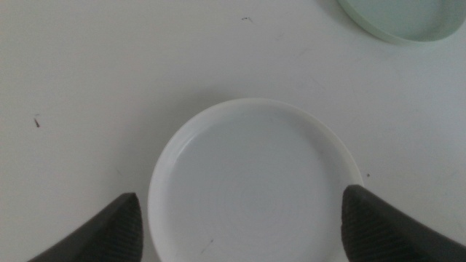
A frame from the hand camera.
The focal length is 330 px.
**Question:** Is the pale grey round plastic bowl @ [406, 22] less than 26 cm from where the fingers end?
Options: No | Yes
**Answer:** No

